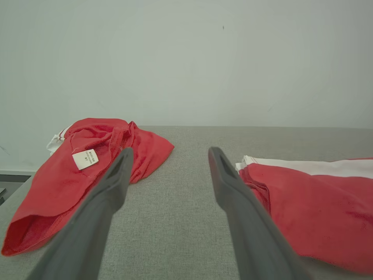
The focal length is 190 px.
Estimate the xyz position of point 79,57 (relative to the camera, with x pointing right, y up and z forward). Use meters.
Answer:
(-0.346, 0.269, 0.586)

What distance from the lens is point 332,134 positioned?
47.4 centimetres

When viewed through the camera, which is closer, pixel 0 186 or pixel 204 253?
pixel 204 253

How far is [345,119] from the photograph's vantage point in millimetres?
693

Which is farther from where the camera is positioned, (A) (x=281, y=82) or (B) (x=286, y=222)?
(A) (x=281, y=82)

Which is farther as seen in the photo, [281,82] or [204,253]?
[281,82]

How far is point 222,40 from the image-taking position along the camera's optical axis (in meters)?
0.583

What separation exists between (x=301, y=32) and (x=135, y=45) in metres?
0.492

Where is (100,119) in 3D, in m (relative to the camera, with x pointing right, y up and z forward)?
(-0.196, 0.047, 0.416)

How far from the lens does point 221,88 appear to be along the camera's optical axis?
0.640 metres

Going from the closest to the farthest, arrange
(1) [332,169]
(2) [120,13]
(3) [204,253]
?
(3) [204,253]
(1) [332,169]
(2) [120,13]

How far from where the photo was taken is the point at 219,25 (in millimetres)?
566

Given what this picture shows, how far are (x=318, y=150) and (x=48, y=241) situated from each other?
1.575ft

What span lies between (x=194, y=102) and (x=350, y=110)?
1.761 ft

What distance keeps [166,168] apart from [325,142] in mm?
351

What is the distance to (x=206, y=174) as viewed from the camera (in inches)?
12.35

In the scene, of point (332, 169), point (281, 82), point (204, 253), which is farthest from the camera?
point (281, 82)

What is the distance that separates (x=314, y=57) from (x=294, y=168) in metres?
0.484

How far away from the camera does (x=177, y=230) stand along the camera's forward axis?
0.229 meters

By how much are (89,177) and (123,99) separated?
44.3 cm

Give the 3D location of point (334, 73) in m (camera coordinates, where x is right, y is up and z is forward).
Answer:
(0.468, 0.211, 0.630)

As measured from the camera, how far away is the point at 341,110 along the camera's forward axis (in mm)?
680

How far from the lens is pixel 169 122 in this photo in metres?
0.683
